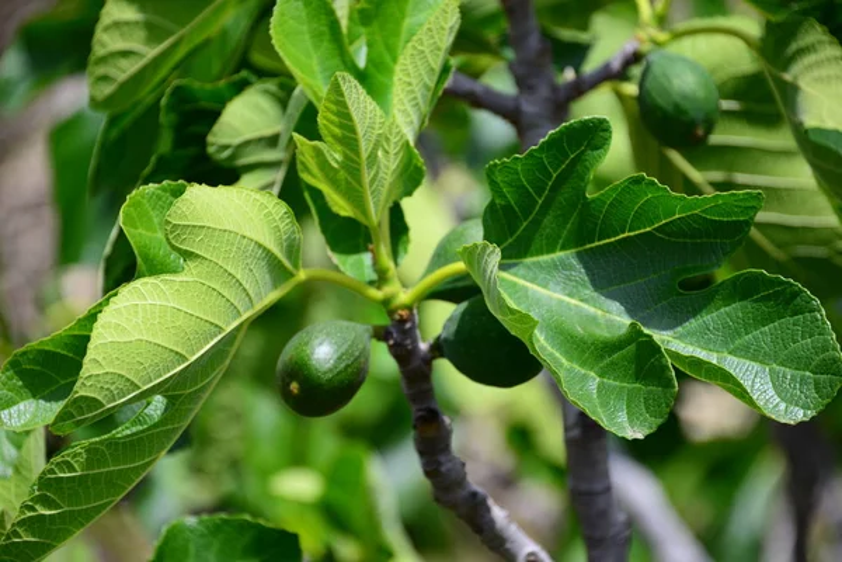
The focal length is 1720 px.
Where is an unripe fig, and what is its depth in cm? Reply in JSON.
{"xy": [486, 347], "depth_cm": 63.2}
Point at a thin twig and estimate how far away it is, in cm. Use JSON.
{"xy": [599, 73], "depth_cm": 79.0}
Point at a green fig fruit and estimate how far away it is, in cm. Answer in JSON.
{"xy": [324, 367], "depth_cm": 62.1}
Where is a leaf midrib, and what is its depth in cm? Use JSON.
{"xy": [627, 319], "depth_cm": 61.9}
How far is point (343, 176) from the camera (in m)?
0.631
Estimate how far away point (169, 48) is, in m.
0.787
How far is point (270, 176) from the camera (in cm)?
75.5
